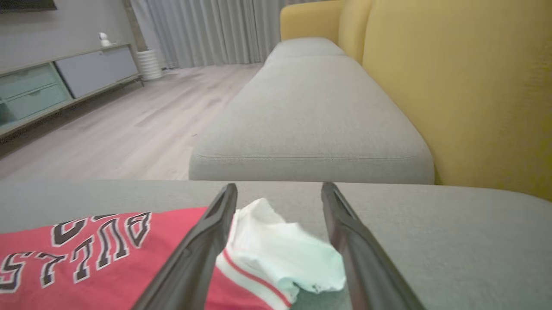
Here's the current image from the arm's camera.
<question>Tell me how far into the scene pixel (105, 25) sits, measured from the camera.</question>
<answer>2379 millimetres</answer>
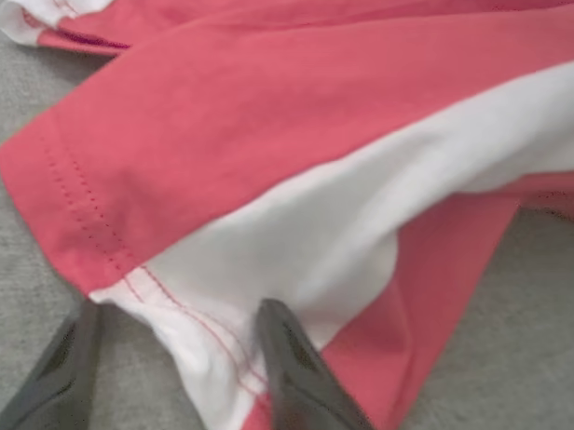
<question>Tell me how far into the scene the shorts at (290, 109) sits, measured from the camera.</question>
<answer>111 millimetres</answer>
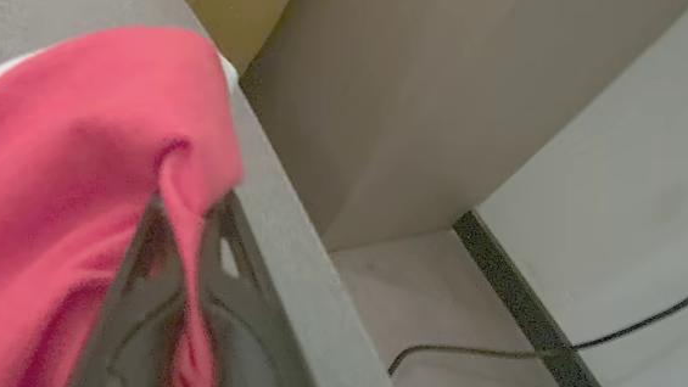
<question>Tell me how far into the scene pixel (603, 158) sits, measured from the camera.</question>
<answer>719 millimetres</answer>
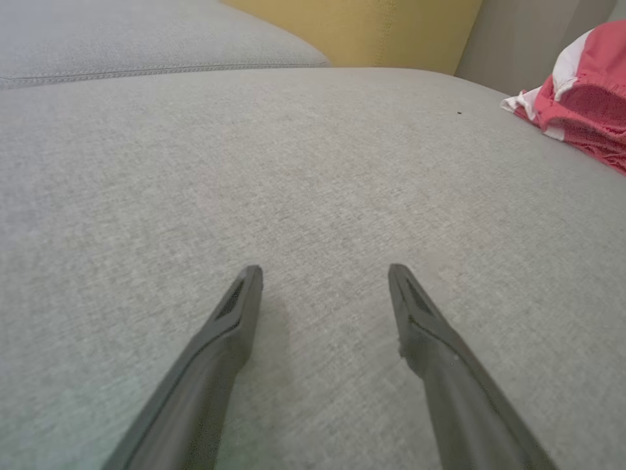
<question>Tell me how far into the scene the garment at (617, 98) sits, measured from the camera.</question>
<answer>268 millimetres</answer>
